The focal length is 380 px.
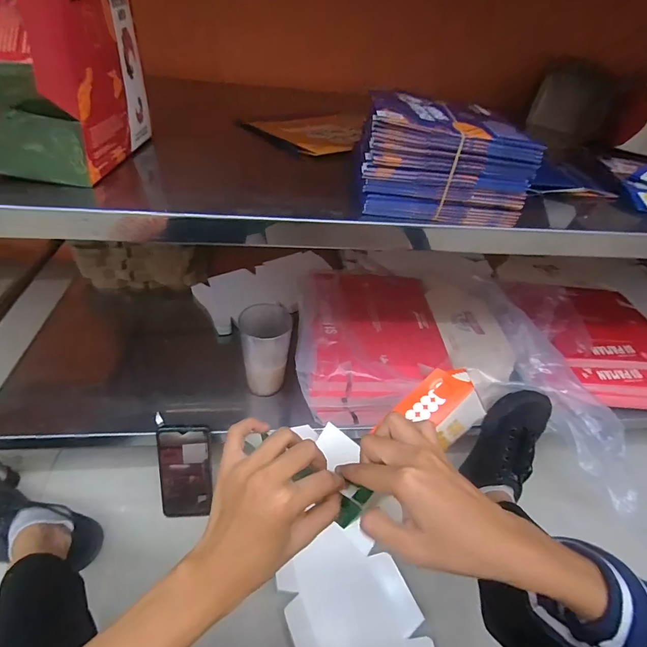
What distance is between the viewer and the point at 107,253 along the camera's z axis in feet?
2.690

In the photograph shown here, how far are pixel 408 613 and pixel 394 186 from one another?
553mm

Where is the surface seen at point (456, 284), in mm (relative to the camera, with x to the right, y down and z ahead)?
(260, -76, 743)

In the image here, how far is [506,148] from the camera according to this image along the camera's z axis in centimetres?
34.7

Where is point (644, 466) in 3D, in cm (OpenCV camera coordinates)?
(67.0, 29.9, 79.0)

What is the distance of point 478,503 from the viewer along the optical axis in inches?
9.57

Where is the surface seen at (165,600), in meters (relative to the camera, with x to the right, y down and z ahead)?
(-0.094, 0.164, 0.224)

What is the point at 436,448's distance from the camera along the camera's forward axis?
27.8 cm

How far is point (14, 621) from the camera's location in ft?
1.235

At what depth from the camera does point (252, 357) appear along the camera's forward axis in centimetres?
59.6

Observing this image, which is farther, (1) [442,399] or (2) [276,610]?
(2) [276,610]

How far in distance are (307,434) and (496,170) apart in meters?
0.349

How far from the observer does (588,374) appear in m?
0.697

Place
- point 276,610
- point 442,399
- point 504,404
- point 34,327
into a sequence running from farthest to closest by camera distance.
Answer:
point 34,327, point 504,404, point 276,610, point 442,399

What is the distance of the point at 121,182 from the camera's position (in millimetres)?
423

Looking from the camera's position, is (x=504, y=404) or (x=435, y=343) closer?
(x=504, y=404)

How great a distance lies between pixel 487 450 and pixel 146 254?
2.388ft

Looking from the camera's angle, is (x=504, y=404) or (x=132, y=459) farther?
(x=132, y=459)

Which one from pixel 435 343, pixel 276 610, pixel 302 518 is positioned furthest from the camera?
pixel 435 343

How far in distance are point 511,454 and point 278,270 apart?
0.615m

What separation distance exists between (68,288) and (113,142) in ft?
1.661

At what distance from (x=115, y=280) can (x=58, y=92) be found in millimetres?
594

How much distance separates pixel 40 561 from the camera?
16.52 inches
